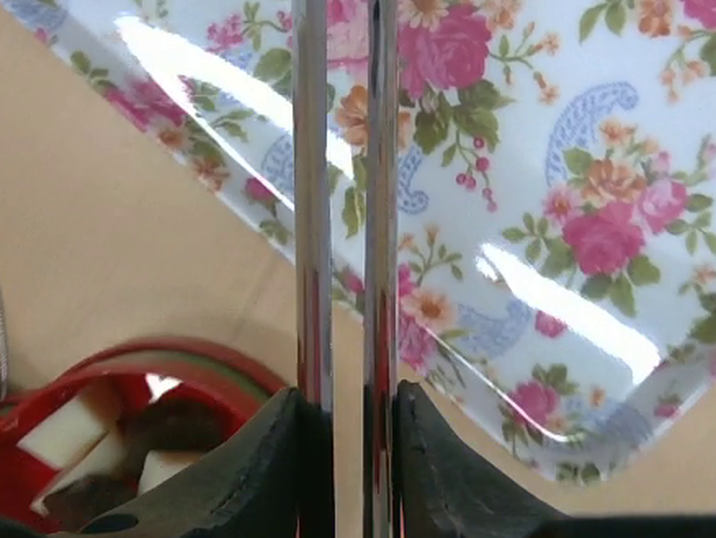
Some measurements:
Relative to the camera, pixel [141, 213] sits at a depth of 22.5 cm.
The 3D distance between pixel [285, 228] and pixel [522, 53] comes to 9.4 cm.
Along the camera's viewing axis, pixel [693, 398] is 19.8 cm out.
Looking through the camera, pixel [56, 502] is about 19.5 cm away.
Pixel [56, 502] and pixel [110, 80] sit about 13.3 cm from each other.
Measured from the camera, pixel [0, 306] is 23.2 cm away.
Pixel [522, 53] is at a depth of 20.9 cm.
